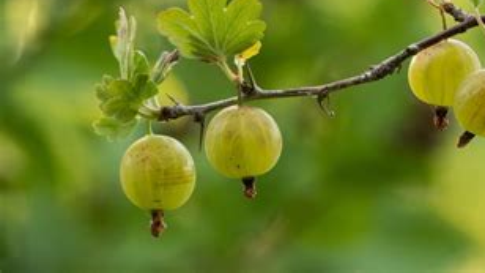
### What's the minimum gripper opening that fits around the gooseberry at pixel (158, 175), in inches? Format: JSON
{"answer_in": 0.6}

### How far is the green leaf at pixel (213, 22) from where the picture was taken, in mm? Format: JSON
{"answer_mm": 482}

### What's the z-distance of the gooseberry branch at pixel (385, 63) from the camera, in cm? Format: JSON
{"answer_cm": 45.4}

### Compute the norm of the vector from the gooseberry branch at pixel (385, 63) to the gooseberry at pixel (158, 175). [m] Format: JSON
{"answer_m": 0.056}

